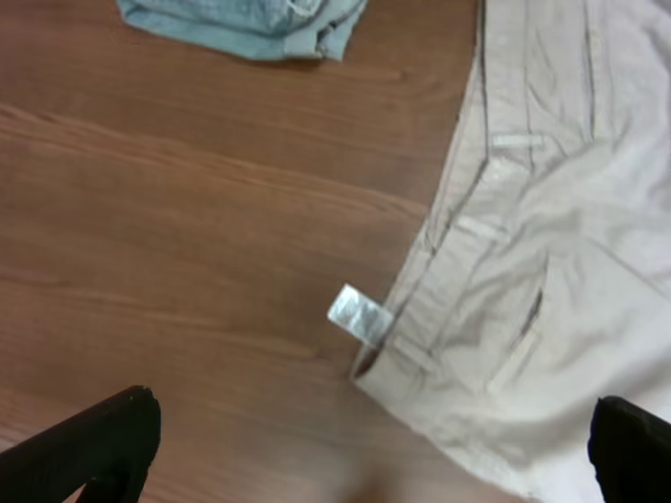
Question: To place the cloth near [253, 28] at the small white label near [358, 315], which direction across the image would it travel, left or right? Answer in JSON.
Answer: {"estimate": "right"}

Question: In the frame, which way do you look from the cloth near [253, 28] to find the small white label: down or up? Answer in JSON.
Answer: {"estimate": "down"}

